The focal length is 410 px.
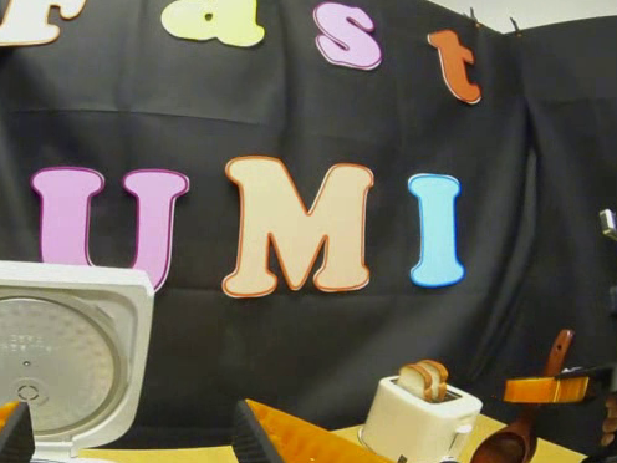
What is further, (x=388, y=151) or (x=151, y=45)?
(x=388, y=151)

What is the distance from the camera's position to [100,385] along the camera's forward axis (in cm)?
32.8

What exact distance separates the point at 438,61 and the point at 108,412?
1.182 m

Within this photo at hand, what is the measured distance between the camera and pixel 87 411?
32.8 cm

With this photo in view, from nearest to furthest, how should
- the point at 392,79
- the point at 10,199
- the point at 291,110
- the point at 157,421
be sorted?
1. the point at 10,199
2. the point at 157,421
3. the point at 291,110
4. the point at 392,79

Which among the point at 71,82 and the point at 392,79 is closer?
the point at 71,82

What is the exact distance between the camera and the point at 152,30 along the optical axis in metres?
0.706

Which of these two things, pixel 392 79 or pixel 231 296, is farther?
pixel 392 79

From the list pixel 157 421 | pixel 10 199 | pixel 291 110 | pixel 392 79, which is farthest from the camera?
pixel 392 79

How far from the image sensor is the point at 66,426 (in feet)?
1.046

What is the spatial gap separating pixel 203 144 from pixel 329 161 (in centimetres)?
26.6

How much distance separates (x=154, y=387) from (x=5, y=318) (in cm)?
48.1

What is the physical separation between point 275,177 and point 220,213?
0.135m

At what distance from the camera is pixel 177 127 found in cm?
70.9

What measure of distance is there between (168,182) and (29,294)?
0.463 m

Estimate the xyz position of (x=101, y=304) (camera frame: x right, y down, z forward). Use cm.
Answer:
(-17.5, 7.4, 30.3)

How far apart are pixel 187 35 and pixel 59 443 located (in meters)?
0.855

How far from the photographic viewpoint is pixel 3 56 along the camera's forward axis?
573mm

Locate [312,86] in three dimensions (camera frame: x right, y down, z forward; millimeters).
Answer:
(32, -352, 832)

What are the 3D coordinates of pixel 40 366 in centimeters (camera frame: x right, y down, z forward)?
(-23.8, 15.1, 29.0)

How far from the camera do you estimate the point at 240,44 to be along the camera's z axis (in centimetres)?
76.7

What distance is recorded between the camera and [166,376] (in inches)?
26.74

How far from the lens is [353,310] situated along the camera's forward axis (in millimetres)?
845
